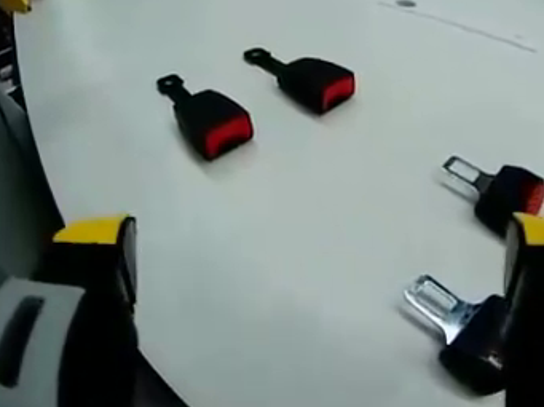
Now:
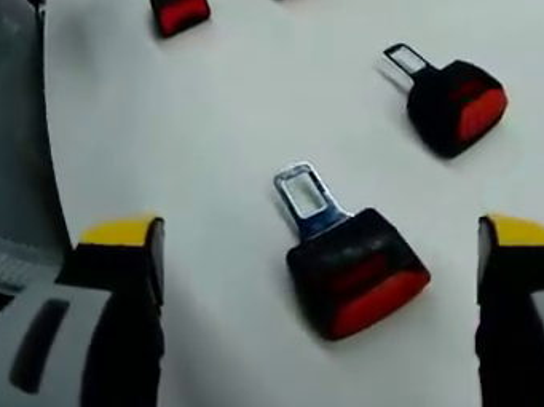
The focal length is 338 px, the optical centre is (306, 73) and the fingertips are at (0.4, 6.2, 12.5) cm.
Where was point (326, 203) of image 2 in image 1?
[454, 300]
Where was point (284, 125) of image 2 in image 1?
[380, 244]
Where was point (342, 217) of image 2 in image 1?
[473, 308]
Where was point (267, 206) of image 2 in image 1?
[396, 318]
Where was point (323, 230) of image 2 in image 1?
[463, 324]
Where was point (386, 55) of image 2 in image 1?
[446, 168]
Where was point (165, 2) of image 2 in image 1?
[206, 124]
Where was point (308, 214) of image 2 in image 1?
[443, 314]
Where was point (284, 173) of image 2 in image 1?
[410, 286]
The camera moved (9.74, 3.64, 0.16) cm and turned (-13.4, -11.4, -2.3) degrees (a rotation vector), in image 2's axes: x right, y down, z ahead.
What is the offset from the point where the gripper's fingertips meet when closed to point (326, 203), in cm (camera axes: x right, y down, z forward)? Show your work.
In image 1: (454, 300)
Lens distortion: too large to triangulate
Depth by eye ≈ 15.0 cm
Right of the camera ≈ 0.9 cm
Down from the camera ≈ 6.1 cm
From the fingertips = (right, down, depth) - fingertips = (0.9, 6.1, 15.0) - (0.4, 6.2, 12.5) = (0.5, -0.1, 2.5) cm
Between the fingers? no
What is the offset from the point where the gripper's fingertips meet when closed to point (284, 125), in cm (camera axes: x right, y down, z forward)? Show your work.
In image 1: (380, 244)
Lens distortion: noticeable, but triangulation still works here
With the camera's turn undone = (380, 244) rotated by (13.4, 11.4, 2.3) degrees = (439, 165)
Parallax in x = 439 - 284 = 155 px
Pixels from centre = 439 - 306 = 133 px
Depth = (focal length * move right - pixels from centre * move ahead) / parallax = (338 * 9.74 - 133 * 0.16) / 155 = (3292.12 - 21.28) / 155 = 3270.84 / 155 = 21.1 cm
Right of the camera = (x - centre x) * depth / focal length = (284 - 306) * 21.1 / 338 = -1.4 cm
Down from the camera = (y - centre y) * depth / focal length = (125 - 73) * 21.1 / 338 = 3.2 cm
From the fingertips = (right, down, depth) - fingertips = (-1.4, 3.2, 21.1) - (0.4, 6.2, 12.5) = (-1.8, -3.0, 8.6) cm
Between the fingers? no
